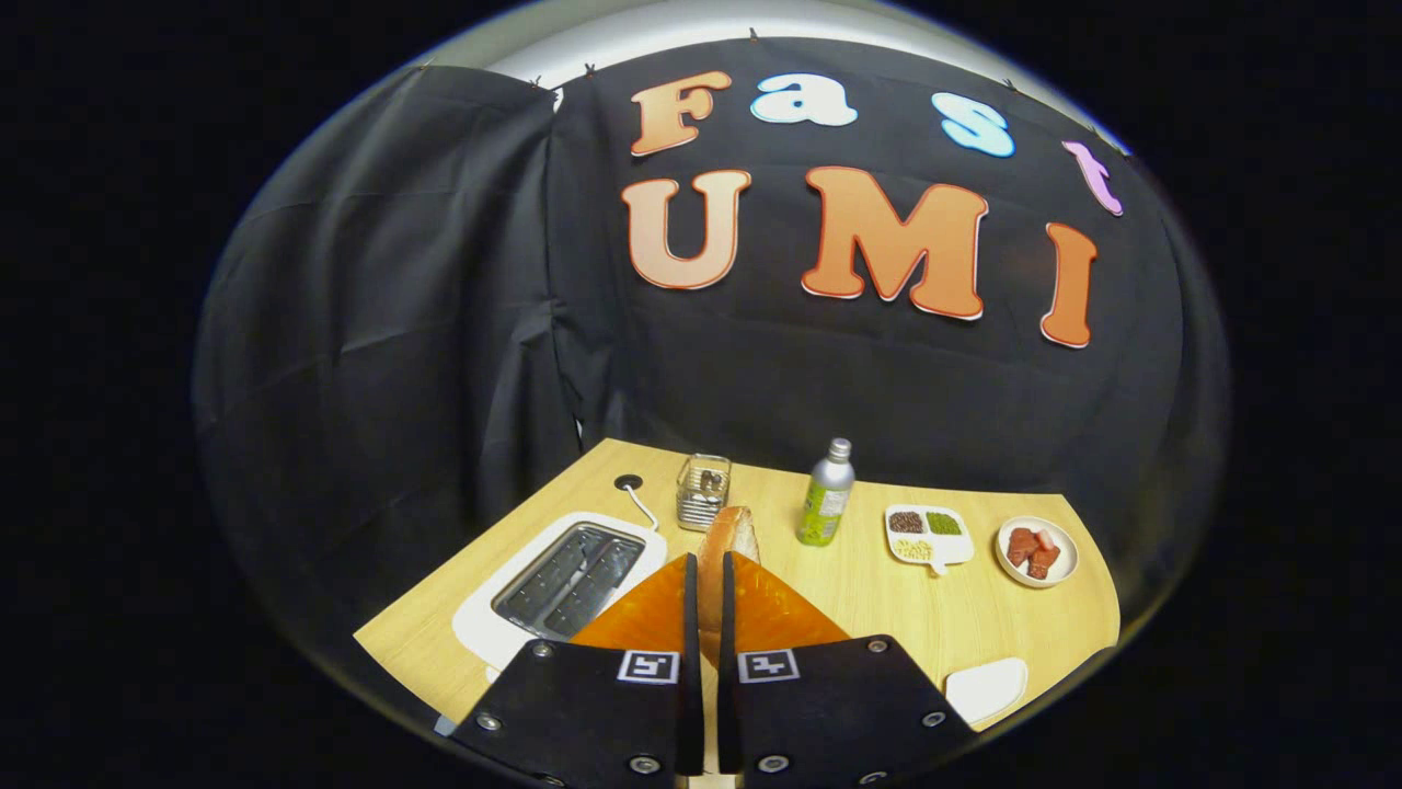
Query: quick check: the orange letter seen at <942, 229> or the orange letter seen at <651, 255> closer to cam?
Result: orange letter seen at <942, 229>
